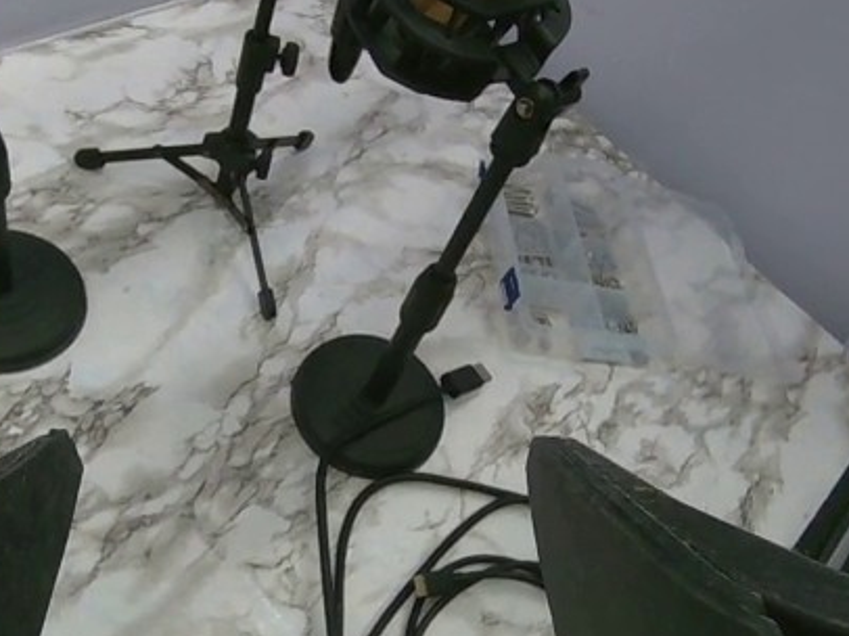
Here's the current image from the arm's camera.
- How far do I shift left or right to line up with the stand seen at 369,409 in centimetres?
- 2.5 centimeters to the right
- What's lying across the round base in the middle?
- A black cable
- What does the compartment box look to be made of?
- It looks like clear plastic.
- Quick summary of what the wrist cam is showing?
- A white and grey marble-patterned surface with black stands, a black cable and a clear compartment box of small parts, with dark gripper fingers at the bottom edge.
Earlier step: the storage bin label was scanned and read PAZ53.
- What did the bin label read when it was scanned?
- PAZ53
